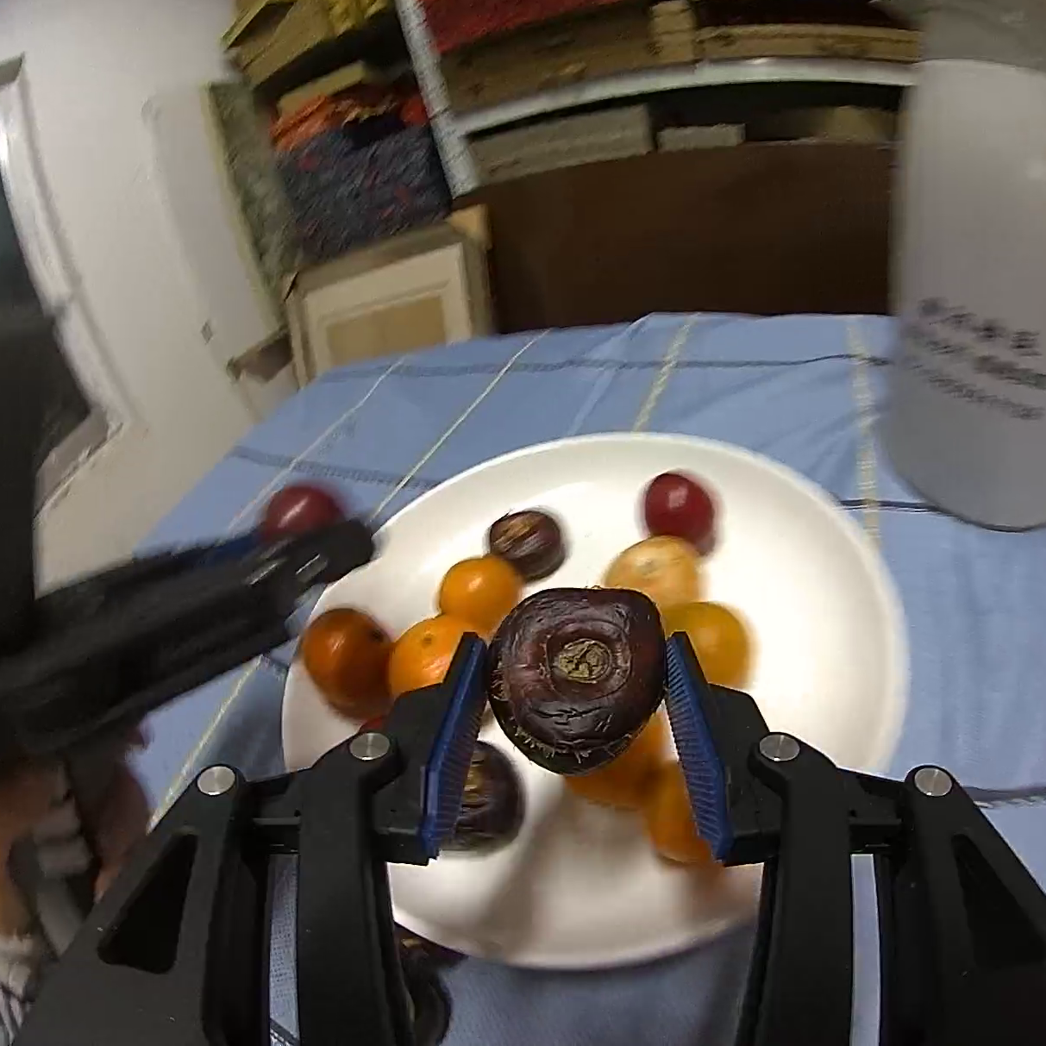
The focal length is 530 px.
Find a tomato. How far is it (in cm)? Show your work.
Position in the image: (676, 506)
Edge pixels: (644, 495), (714, 521)
Span in pixels = sqrt((714 - 644)**2 + (521 - 495)**2) = 75 px
Real span ~ 3.5 cm
Distance = focal length * real span / span in pixels = 530 * 3.5 / 75 = 24.7 cm
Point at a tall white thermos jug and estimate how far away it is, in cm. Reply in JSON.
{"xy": [1016, 409], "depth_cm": 18.1}
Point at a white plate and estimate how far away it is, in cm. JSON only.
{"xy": [580, 892], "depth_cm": 14.3}
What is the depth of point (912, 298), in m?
0.209
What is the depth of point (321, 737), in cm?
19.2
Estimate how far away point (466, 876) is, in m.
0.151
